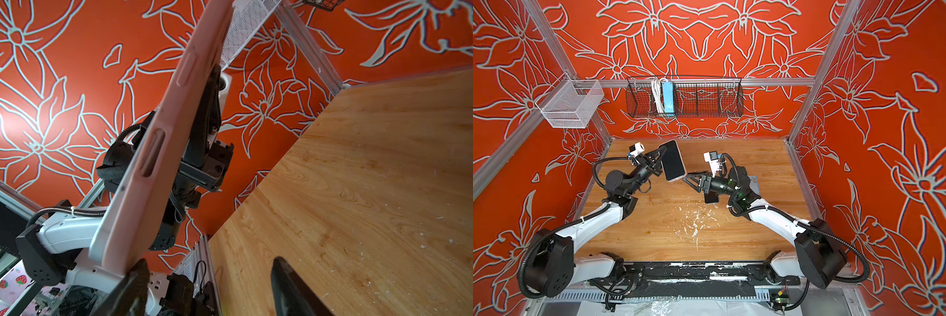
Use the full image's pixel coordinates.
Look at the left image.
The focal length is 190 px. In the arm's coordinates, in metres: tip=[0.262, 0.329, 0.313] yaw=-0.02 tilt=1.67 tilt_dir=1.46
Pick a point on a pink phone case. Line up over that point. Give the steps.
Pink phone case: at (152, 144)
Where the gripper would land: (209, 266)
Gap right in the image ≈ 0.024 m, after correcting for the viewing angle (in raw pixels, the point is left of the landing spot)
Gap up in the image ≈ 0.007 m
Image right, in the arm's axes = (cos(yaw), sin(yaw)) = (cos(-0.02), sin(-0.02)) = (1.000, -0.020)
Image up, in the arm's axes = (-sin(yaw), cos(yaw)) = (0.020, 1.000)
Move = gap right × image right + gap up × image up = 0.024 × (1.000, -0.020) + 0.007 × (0.020, 1.000) = (0.024, 0.007) m
Target = tip + move = (0.262, 0.329) + (0.024, 0.007) = (0.286, 0.336) m
Distance to move = √(0.024² + 0.007²) = 0.025 m
Lined up before moving (within 0.02 m)? 0.025 ≥ 0.02, so no
